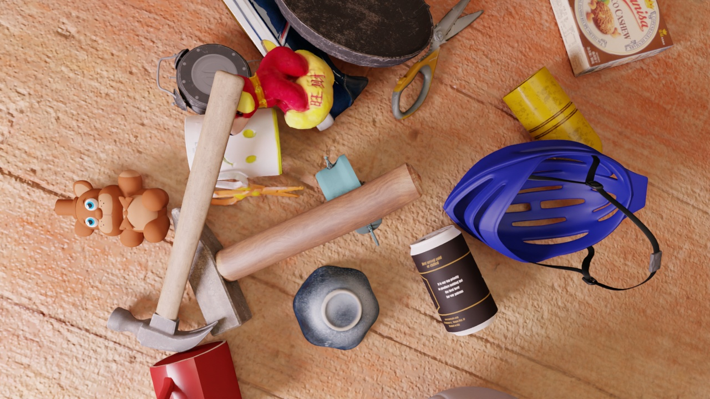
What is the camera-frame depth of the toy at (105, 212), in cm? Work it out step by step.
Opposite edges: (54, 208), (167, 208)
Physical size across the view ≈ 13.2 cm
Size in the image = 167 - 54 = 113 px
Focal length ≈ 510 px
Distance = focal length · physical size / size in the image = 510 · 13.2 / 113 = 59.6 cm
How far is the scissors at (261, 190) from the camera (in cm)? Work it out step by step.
Opposite edges: (212, 197), (303, 187)
Physical size across the view ≈ 11.3 cm
Size in the image = √((303 - 212)² + (197 - 187)²) = 92 px
Distance = focal length · physical size / size in the image = 510 · 11.3 / 92 = 62.6 cm
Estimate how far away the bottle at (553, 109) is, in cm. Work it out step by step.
Opposite edges: (538, 70), (601, 152)
Physical size across the view ≈ 14.3 cm
Size in the image = √((601 - 538)² + (152 - 70)²) = 103 px
Distance = focal length · physical size / size in the image = 510 · 14.3 / 103 = 70.8 cm
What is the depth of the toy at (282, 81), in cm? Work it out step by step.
Opposite edges: (239, 99), (333, 98)
Physical size across the view ≈ 10.6 cm
Size in the image = √((333 - 239)² + (99 - 98)²) = 94 px
Distance = focal length · physical size / size in the image = 510 · 10.6 / 94 = 57.5 cm
